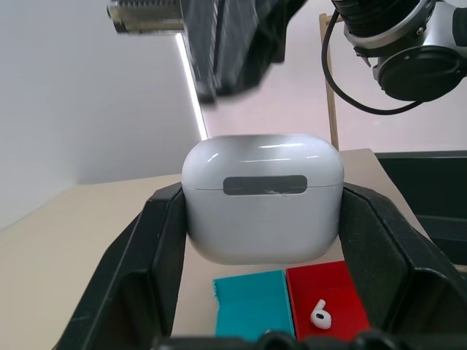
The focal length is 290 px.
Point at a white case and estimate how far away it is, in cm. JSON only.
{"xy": [263, 193], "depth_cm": 8.6}
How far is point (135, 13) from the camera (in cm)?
10.4
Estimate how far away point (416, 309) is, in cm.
6.1
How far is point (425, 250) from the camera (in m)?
0.06
